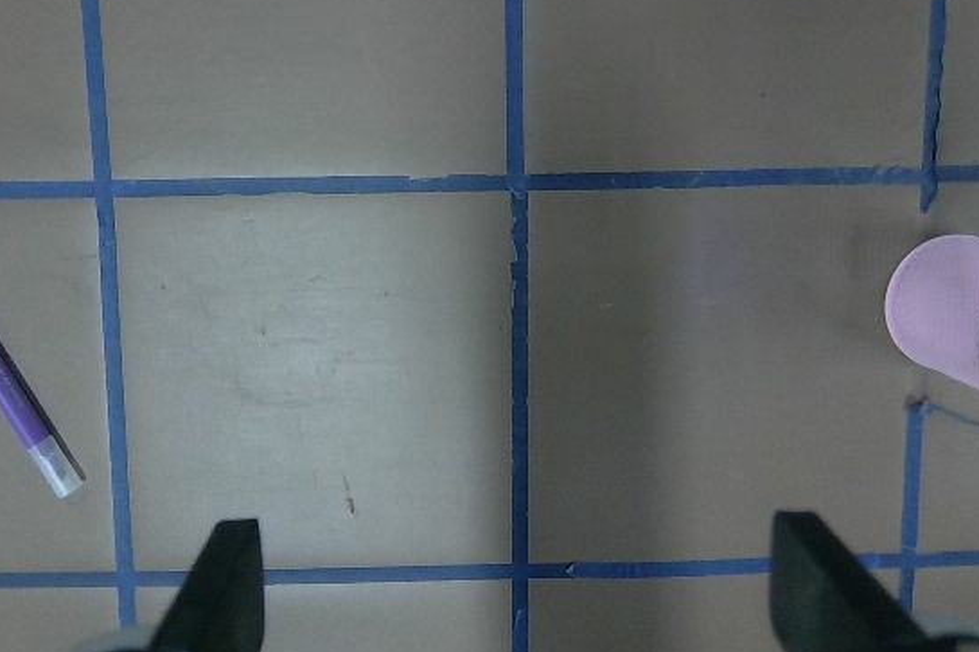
is the pink cup on the gripper's right side
1) Yes
2) No
1
How much farther forward along the tool axis is the pink cup than the fingertips?
1) 16.3 centimetres
2) 46.4 centimetres
3) 27.5 centimetres
3
